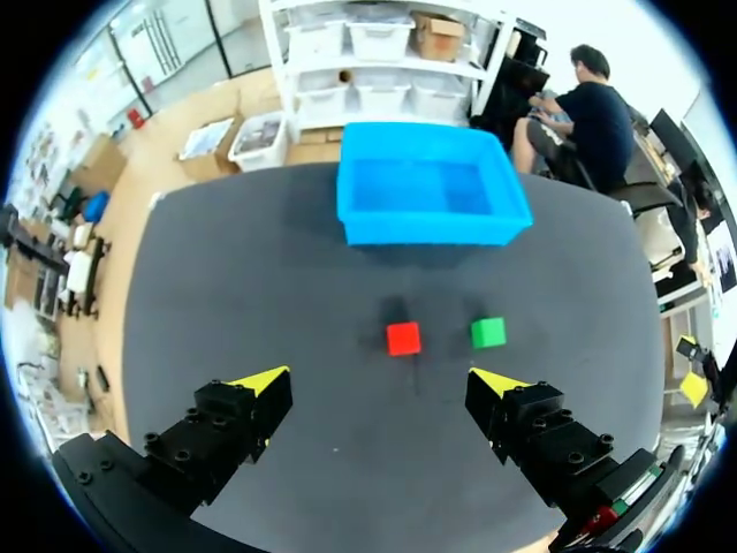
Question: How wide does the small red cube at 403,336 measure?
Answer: 3.3 cm

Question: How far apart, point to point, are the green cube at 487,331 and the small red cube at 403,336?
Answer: 9.5 cm

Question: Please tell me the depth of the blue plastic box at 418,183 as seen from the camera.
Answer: 33.3 cm

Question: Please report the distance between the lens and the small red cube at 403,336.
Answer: 23.9 cm

